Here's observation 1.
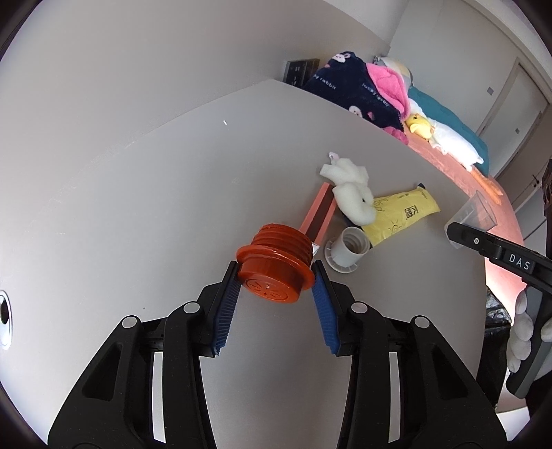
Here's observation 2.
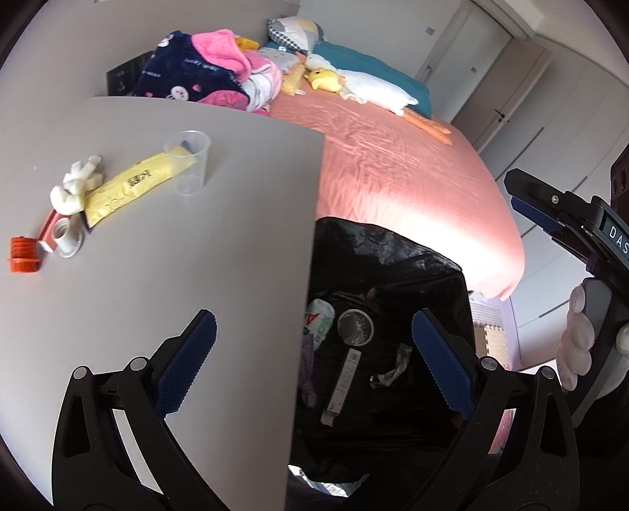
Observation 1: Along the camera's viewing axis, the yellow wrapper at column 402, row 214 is 19 cm out.
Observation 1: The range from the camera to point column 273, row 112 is 28 cm.
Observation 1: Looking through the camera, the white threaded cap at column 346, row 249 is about 14 cm away.
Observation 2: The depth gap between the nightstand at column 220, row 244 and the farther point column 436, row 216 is 70 cm.
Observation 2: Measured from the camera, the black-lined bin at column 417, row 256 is 42 cm away.
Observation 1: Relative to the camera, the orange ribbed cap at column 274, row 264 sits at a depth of 10 cm.
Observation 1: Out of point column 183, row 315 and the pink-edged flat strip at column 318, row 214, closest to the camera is point column 183, row 315.
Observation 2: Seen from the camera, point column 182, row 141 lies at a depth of 19 cm.
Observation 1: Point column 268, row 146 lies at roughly 23 cm from the camera.
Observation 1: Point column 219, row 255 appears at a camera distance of 15 cm.
